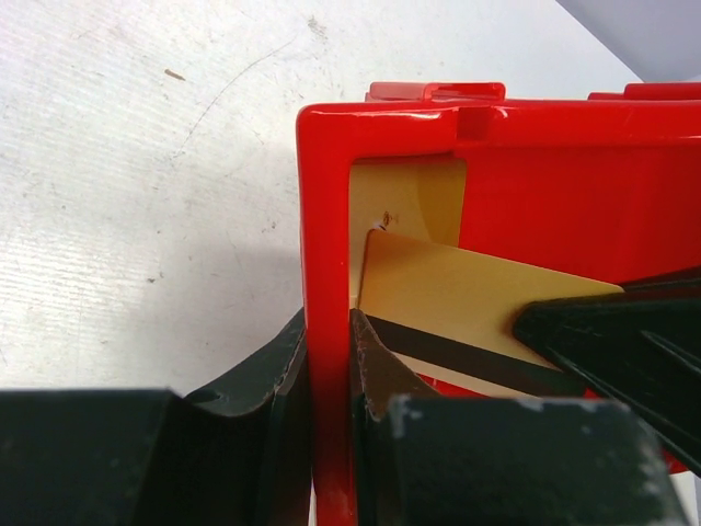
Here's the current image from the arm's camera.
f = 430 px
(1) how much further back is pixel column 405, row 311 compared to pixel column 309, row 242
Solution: ~0.068 m.
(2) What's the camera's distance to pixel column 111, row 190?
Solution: ~0.239 m.
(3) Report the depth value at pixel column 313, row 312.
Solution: ~0.100 m.
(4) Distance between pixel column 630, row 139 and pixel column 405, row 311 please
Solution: ~0.089 m.
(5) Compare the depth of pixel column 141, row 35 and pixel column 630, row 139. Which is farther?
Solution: Pixel column 141, row 35.
